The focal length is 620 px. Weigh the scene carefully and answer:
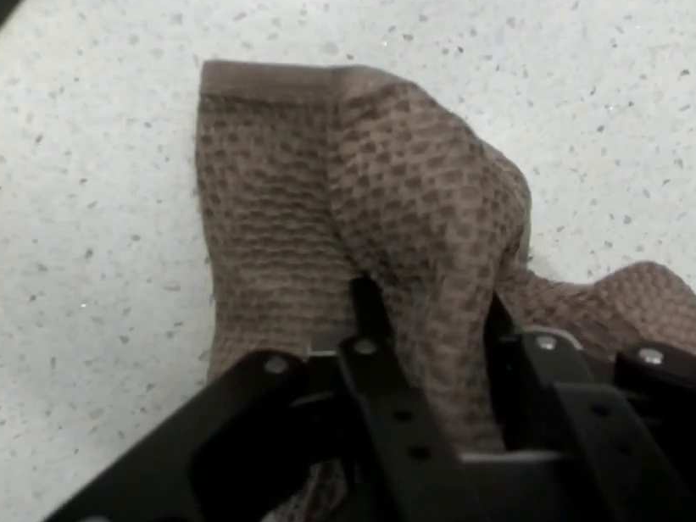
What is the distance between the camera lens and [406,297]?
0.15m

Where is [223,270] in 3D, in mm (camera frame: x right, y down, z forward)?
(-36, 3, 175)

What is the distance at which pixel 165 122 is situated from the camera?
7.10 inches

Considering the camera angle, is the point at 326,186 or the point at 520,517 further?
the point at 326,186

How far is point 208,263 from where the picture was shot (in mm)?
190

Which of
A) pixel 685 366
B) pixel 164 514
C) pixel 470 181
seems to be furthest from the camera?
pixel 470 181

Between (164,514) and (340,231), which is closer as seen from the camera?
(164,514)

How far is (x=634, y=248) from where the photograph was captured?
0.21 metres

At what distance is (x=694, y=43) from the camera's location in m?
0.20

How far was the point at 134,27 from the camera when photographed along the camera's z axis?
0.570 feet

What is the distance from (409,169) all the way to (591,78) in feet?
0.28

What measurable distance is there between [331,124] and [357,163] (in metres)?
0.01

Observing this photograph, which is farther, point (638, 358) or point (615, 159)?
point (615, 159)

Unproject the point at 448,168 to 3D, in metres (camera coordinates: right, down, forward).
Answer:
(0.023, -0.022, 0.146)

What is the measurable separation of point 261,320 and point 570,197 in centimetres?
10.8

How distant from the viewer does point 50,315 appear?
0.19m

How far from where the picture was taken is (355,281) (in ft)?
0.52

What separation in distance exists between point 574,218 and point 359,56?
3.41 inches

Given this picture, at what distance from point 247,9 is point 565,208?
11.7cm

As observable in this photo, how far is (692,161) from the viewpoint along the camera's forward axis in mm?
207

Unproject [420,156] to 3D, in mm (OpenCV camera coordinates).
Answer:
(17, -25, 148)

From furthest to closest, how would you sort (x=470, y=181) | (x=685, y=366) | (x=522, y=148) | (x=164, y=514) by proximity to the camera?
(x=522, y=148), (x=470, y=181), (x=685, y=366), (x=164, y=514)

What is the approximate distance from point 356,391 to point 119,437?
125 millimetres
